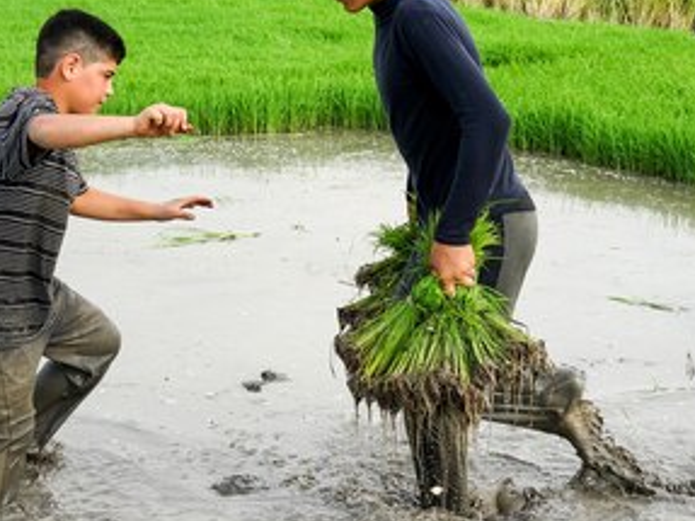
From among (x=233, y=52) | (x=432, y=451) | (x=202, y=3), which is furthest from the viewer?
(x=202, y=3)

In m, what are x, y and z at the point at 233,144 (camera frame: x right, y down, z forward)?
(-0.75, -0.77, 11.41)

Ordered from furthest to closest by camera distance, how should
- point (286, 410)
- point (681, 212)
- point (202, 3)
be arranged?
point (202, 3) > point (681, 212) > point (286, 410)

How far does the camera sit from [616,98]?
11388 millimetres

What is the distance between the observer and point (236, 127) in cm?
1176

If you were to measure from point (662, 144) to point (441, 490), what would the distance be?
5.57 metres

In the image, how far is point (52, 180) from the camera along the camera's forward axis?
4717 mm

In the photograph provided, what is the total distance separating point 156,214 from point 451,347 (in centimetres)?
89

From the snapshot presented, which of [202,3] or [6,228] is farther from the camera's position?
[202,3]

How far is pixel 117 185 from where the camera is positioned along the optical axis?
9940mm

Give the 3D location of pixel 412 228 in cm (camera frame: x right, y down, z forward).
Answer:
(19, -9, 498)

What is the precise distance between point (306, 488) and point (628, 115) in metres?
5.99

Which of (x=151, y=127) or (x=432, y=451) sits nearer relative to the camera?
(x=151, y=127)

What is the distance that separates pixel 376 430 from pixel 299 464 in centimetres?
46

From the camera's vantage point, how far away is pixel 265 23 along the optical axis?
1600 cm

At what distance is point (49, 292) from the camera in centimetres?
488

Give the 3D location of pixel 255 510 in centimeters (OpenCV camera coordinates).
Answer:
(-27, 74, 509)

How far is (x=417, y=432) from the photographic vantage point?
16.0ft

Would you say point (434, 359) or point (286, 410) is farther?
point (286, 410)

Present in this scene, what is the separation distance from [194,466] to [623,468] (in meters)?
1.35

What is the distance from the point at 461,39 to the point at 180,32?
36.3 ft

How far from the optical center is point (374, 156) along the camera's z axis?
11.0 meters

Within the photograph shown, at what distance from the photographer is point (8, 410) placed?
4.84 metres
